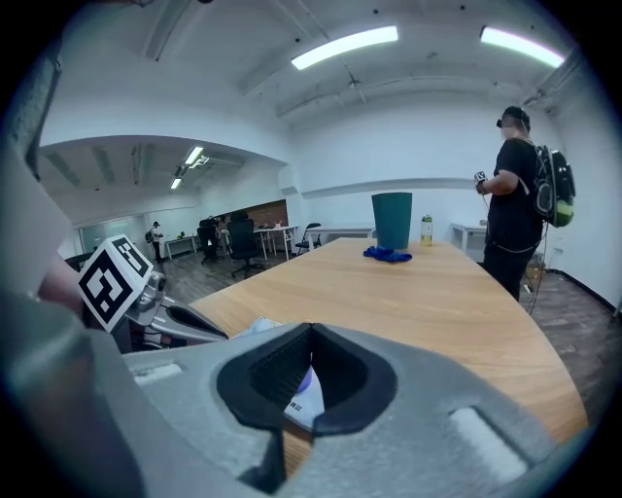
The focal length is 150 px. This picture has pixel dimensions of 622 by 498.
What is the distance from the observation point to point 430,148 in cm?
168.4

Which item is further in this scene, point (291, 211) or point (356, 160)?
point (291, 211)

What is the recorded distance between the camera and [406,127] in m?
1.749

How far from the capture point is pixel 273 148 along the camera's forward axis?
2.339m

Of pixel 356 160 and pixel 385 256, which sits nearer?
pixel 385 256

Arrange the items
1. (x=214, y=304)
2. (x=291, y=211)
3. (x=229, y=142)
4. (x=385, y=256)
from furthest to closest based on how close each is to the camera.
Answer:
(x=291, y=211) → (x=229, y=142) → (x=385, y=256) → (x=214, y=304)

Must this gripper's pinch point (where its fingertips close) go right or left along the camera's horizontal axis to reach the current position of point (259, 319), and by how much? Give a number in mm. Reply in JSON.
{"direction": "left", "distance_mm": 96}

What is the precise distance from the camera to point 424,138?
1.674 metres

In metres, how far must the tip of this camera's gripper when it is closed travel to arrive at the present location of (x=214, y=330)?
0.157

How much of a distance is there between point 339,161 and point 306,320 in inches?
113.16

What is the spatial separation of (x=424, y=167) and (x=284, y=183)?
262.0 cm

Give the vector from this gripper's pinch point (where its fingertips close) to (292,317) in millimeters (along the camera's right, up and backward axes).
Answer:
(-38, -85, -176)

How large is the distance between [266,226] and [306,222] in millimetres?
949

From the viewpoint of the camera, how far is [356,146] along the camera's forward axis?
7.372 feet

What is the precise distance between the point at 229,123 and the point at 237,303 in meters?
2.557

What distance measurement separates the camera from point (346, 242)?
3.222 feet

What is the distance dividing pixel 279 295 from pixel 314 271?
0.178m

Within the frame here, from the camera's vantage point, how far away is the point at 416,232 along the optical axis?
225.7 centimetres

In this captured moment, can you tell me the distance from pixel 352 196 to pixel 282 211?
1.712m

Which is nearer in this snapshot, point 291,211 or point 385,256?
point 385,256

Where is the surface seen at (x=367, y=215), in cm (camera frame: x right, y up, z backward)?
(101.0, 64.6, -261.2)

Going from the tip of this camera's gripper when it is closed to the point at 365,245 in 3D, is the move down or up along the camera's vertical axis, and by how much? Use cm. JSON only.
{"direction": "up", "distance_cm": 7.9}

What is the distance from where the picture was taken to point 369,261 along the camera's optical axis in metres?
0.579

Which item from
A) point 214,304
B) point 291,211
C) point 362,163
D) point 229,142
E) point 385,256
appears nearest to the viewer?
point 214,304

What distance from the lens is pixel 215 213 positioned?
4947 millimetres

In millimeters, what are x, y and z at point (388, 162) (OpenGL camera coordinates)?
(1246, 1460, -2094)

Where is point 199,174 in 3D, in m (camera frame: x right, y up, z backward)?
(-4.046, 2.674, -4.087)
